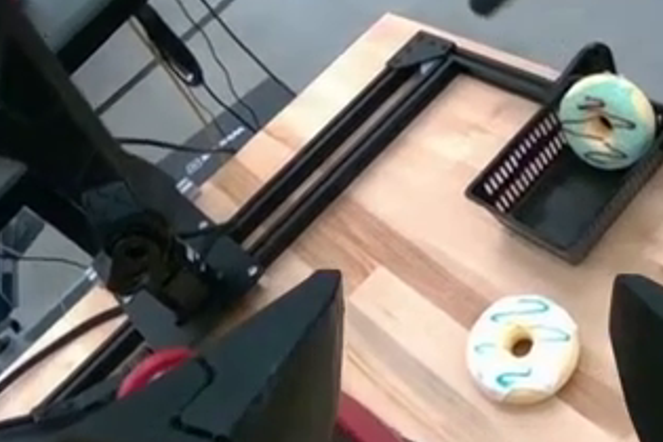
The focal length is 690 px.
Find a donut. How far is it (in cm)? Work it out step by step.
Position in the image: (525, 331)
Edge pixels: (466, 349), (579, 349)
Size in pixels = 579 - 466 = 113 px
Actual size: about 8.5 cm
Distance = focal length * actual size / size in pixels = 690 * 8.5 / 113 = 51.9 cm
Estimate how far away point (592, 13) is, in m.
2.026
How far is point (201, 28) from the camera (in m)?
3.028
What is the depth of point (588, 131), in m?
0.589
